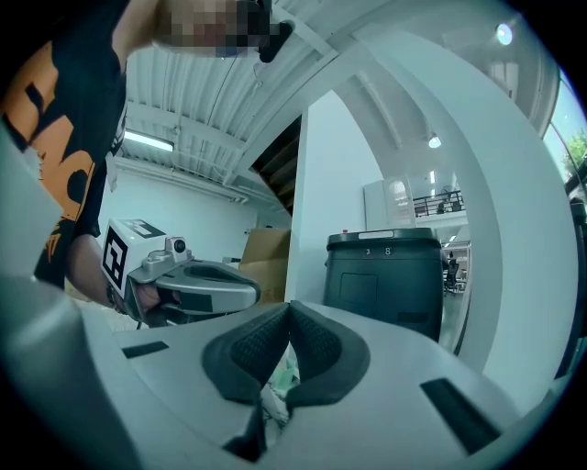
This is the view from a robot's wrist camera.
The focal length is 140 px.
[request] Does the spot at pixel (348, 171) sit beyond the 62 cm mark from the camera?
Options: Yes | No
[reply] Yes
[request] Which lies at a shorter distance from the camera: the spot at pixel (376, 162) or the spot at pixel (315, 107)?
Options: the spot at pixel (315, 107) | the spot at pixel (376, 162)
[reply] the spot at pixel (315, 107)
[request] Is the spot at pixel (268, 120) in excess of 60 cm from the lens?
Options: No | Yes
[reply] Yes
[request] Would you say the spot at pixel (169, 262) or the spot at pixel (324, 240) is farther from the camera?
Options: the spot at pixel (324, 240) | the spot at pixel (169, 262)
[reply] the spot at pixel (324, 240)
